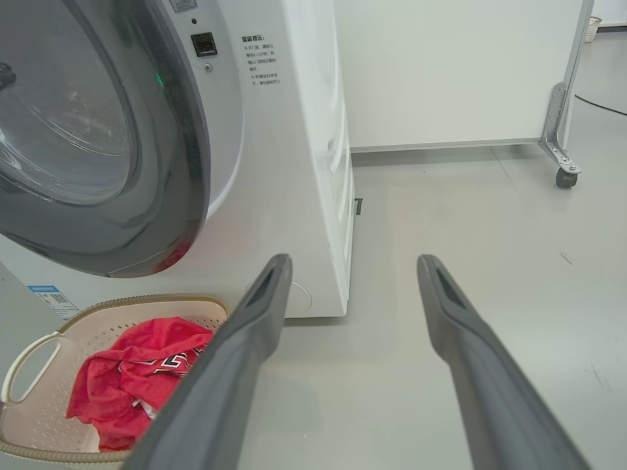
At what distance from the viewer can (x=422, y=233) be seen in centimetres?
74.7

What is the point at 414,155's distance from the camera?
3.526ft

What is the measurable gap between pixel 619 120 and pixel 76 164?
158.2 centimetres

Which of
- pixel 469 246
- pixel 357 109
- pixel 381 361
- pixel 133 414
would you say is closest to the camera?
pixel 133 414

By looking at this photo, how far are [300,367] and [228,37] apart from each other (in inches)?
17.90

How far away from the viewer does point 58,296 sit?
59.4cm

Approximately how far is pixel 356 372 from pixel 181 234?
332mm

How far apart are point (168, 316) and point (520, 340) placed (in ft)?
1.860

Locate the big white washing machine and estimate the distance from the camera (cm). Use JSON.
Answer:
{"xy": [303, 164], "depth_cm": 38.0}

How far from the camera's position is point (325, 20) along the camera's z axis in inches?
20.36

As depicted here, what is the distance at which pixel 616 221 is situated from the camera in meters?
0.667

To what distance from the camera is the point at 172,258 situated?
1.282ft

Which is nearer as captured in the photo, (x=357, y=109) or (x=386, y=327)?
(x=386, y=327)

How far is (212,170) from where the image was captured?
0.417 metres

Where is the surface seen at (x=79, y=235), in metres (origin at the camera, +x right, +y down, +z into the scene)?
(-0.302, 0.002, 0.433)

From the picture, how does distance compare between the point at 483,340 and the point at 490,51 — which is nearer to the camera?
the point at 483,340

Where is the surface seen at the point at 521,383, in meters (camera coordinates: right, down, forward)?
(0.044, 0.031, 0.062)

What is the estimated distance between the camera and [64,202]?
43.4cm
